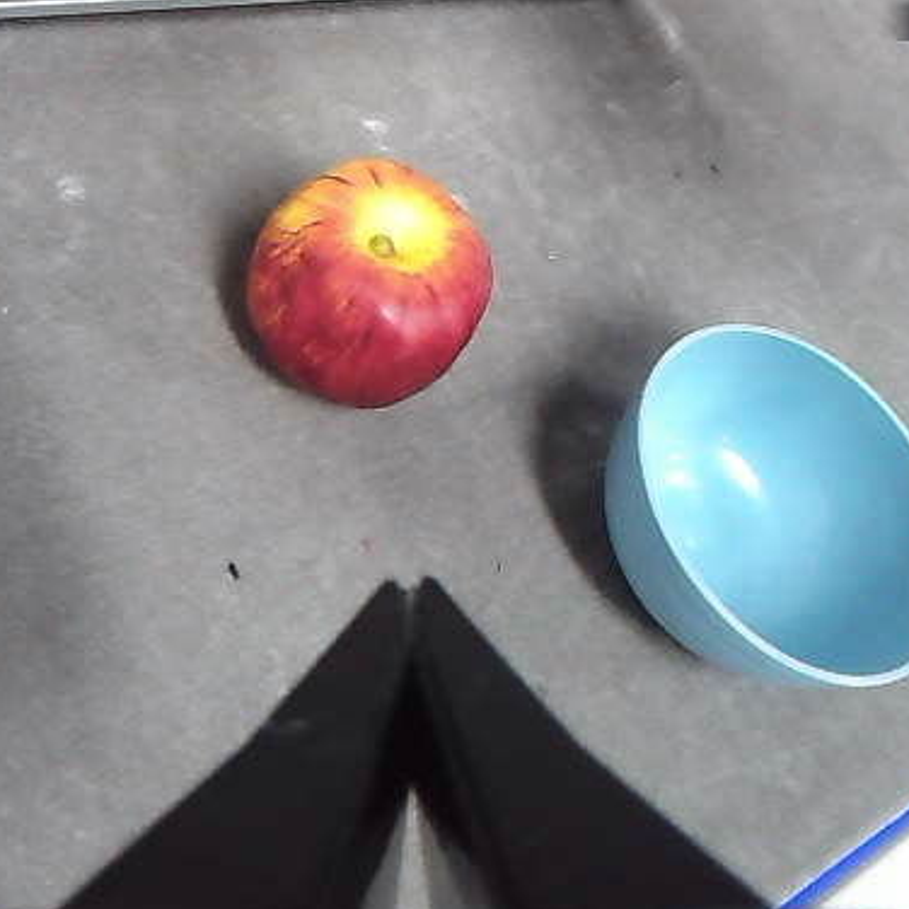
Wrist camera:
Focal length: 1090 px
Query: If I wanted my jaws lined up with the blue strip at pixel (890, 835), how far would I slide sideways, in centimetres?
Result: 16.0 centimetres to the right
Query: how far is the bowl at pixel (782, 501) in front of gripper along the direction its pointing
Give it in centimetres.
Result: roughly 25.4 centimetres
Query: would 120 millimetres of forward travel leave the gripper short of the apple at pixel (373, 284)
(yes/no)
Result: yes
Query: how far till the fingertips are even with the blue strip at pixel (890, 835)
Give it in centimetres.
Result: roughly 18.5 centimetres
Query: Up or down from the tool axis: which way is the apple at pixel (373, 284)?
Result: down
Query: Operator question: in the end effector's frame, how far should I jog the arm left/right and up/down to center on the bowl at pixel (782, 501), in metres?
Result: 0.135 metres to the right and 0.125 metres down
